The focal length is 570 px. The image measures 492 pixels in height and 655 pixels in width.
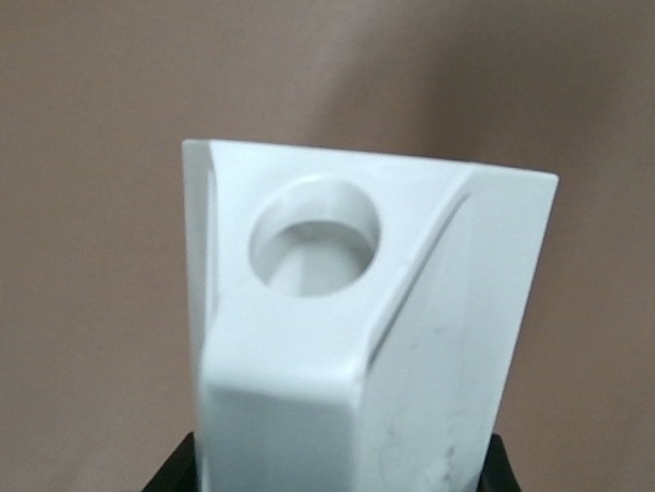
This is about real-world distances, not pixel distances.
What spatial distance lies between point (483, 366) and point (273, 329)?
0.052m

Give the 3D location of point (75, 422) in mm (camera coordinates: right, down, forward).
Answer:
(-223, 157, 522)

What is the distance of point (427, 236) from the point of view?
0.102m

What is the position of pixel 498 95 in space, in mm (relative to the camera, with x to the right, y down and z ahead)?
(172, -152, 565)

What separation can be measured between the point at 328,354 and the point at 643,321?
57.7 cm

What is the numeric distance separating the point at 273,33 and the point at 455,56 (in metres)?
0.180

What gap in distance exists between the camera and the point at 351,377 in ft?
0.284

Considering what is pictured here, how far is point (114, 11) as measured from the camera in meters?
0.546

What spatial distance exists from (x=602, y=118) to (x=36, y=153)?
54.9cm

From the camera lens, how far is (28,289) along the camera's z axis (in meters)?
0.527

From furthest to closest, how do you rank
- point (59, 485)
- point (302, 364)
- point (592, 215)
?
point (592, 215), point (59, 485), point (302, 364)

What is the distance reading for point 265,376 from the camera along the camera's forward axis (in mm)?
88

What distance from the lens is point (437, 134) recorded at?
0.559 meters

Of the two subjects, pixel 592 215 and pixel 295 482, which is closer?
pixel 295 482

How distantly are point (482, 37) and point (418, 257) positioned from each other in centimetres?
53.1

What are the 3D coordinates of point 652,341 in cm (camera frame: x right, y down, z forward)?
(33.7, 9.8, 55.9)

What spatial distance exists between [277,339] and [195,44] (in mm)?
513

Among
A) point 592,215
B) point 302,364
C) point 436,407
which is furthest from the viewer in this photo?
point 592,215

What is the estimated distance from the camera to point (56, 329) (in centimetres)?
52.6

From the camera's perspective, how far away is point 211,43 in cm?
55.0

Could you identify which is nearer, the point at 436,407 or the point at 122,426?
the point at 436,407

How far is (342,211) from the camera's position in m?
0.109

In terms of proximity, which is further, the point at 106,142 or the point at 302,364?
the point at 106,142
